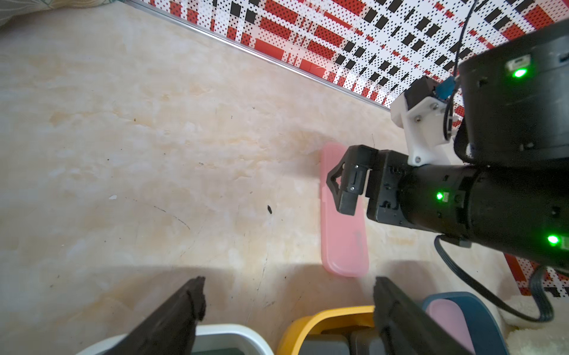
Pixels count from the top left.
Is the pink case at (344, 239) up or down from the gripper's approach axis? down
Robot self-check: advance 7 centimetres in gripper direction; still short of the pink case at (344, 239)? yes
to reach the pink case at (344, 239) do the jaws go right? yes
